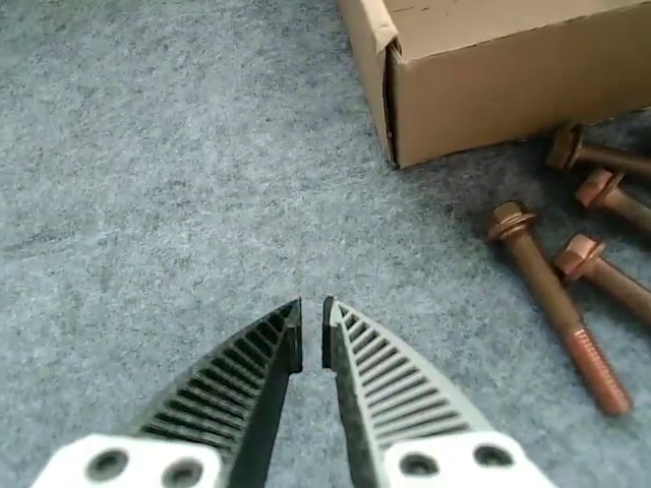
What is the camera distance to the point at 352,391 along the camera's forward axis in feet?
0.311

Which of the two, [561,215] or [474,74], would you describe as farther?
[561,215]

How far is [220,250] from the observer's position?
18.6 cm

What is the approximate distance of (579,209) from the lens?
167 mm

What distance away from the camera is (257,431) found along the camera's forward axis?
0.300 feet

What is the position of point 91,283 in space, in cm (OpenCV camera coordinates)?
(-9.7, 1.6, 19.1)

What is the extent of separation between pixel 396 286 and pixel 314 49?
123mm

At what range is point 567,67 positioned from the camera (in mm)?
146

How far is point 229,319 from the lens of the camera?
175 mm

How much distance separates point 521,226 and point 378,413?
9.7 cm

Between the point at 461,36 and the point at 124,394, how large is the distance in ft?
0.662

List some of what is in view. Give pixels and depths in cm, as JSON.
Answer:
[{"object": "loose bolts", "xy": [554, 295], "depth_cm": 14.8}]

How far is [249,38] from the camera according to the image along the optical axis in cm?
22.9

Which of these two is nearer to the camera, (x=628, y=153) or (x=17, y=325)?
(x=628, y=153)

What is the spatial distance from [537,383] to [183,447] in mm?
118

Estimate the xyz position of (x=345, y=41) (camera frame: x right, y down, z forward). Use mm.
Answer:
(9, -95, 217)

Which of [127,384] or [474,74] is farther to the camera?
[127,384]

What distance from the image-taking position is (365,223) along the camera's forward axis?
180 mm
